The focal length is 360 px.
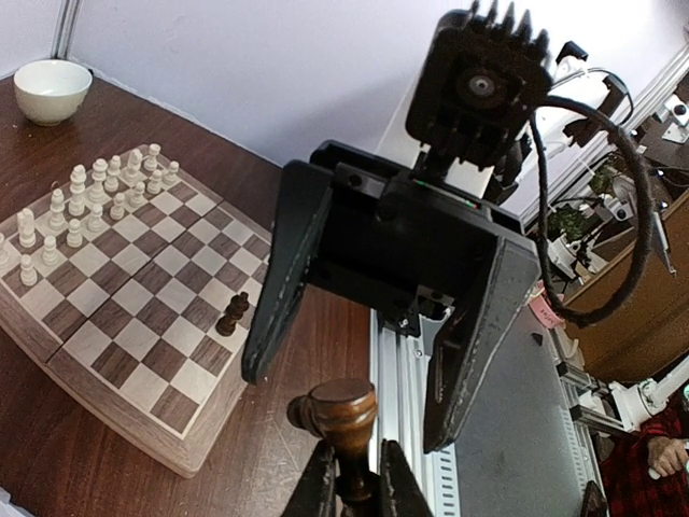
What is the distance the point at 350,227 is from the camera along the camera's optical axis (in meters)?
0.16

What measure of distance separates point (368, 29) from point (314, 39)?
8.9 cm

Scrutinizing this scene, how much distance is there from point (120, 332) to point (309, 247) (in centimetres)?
22.9

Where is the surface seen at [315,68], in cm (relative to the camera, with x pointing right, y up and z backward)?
(-6.5, 33.8, -54.4)

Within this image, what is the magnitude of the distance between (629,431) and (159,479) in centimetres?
101.9

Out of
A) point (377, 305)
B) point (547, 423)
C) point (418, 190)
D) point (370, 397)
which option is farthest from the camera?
point (547, 423)

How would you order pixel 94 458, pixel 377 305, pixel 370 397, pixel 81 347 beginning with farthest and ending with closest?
pixel 81 347, pixel 94 458, pixel 377 305, pixel 370 397

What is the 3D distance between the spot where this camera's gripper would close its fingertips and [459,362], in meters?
0.05

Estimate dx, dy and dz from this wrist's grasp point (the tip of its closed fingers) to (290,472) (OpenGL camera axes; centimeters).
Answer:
(-5.9, -12.8, -19.3)

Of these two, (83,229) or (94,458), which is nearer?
(94,458)

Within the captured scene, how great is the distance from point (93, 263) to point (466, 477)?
471mm

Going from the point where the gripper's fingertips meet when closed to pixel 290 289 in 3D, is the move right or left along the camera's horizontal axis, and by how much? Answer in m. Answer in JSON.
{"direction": "left", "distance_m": 0.022}

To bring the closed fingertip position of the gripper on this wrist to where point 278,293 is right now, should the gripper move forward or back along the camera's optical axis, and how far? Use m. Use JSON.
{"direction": "forward", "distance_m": 0.020}

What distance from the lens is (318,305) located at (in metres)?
0.44

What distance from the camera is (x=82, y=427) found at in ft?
0.68

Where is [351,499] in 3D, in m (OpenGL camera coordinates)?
(-0.001, -0.059, -0.081)

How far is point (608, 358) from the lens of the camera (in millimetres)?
2078

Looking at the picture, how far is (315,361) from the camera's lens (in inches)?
15.24

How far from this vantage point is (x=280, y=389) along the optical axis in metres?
0.34

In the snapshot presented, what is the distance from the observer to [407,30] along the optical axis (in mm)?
494

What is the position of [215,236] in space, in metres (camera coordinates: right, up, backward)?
(-0.155, 0.037, -0.384)

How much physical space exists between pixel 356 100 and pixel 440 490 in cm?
59.5

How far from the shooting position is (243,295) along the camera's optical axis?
0.29 m

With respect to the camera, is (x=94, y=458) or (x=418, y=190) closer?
(x=418, y=190)

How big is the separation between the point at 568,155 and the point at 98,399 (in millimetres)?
791

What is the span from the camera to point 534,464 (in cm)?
46.2

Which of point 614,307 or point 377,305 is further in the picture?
point 377,305
